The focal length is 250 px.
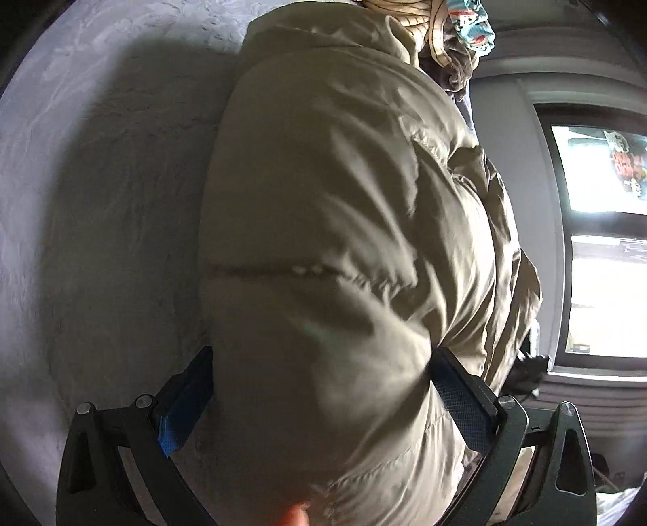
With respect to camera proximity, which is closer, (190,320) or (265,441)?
(265,441)

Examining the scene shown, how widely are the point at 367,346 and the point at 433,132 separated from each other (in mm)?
94

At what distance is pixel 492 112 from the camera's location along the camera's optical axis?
33.17 inches

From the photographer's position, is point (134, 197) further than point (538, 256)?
No

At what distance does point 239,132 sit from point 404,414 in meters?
0.128

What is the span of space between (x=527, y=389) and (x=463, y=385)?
0.707ft

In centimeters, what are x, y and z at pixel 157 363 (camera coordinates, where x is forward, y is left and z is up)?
(10.0, 8.6, -4.4)

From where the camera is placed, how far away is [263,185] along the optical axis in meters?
0.078

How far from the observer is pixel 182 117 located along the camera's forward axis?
4.04 inches

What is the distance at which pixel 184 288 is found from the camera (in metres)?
0.113

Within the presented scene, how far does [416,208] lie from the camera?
84mm

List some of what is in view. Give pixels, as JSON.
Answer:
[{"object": "grey bedspread", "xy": [101, 202]}]

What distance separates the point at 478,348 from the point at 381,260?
0.330 feet

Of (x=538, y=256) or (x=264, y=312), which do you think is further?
(x=538, y=256)

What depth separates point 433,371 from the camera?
10.1 cm

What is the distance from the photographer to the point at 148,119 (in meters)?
0.089

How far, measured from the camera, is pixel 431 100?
9.0cm

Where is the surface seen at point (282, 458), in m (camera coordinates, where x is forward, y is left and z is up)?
(0.070, 0.015, -0.063)
